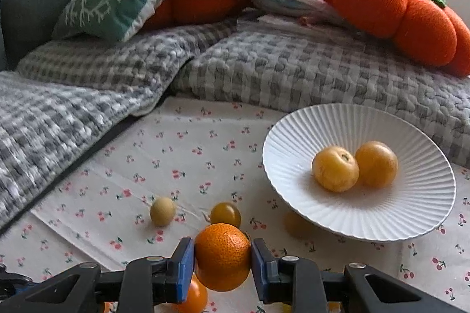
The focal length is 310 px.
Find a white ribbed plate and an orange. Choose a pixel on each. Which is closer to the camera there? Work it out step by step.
White ribbed plate: at (405, 210), depth ≈ 25.4 cm
Orange: at (223, 254), depth ≈ 13.4 cm
Comparison: 13.4 < 25.4
Closer to the camera: orange
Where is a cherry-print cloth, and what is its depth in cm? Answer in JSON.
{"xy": [195, 153], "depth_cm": 37.9}
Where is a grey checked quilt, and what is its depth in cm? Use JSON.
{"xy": [270, 69], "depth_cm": 41.8}
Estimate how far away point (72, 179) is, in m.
0.35
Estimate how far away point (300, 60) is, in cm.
41.9
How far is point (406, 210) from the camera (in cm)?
25.3
